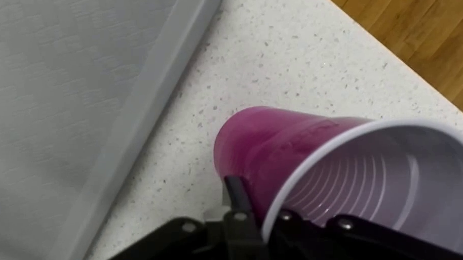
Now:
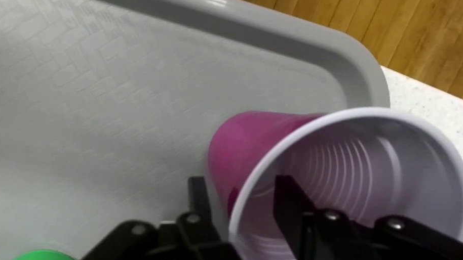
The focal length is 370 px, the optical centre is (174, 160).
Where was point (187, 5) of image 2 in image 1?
out of view
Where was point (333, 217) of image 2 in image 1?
on the gripper
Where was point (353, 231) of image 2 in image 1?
on the gripper
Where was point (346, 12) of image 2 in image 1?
out of view
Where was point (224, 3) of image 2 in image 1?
out of view
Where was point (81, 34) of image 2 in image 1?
out of view
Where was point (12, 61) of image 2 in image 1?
out of view
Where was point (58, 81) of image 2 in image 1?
out of view
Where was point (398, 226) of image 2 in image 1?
on the gripper
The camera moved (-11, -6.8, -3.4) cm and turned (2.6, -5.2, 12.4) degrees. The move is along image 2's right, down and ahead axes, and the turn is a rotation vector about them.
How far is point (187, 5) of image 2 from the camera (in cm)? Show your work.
Same point in image 1: out of view, so can't triangulate
Estimated depth ≈ 20.5 cm
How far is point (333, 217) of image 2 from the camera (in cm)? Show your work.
Same point in image 1: it moves with the camera, so can't triangulate
Estimated depth ≈ 12.3 cm
